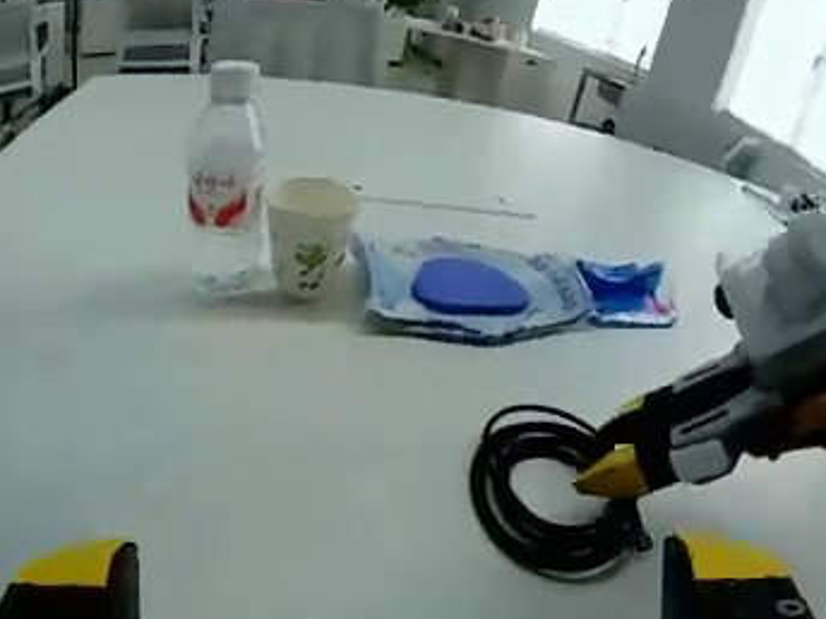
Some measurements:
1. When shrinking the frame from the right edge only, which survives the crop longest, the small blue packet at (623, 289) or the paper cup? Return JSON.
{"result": "the paper cup"}
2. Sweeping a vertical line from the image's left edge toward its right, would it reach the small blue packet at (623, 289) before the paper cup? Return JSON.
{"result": "no"}
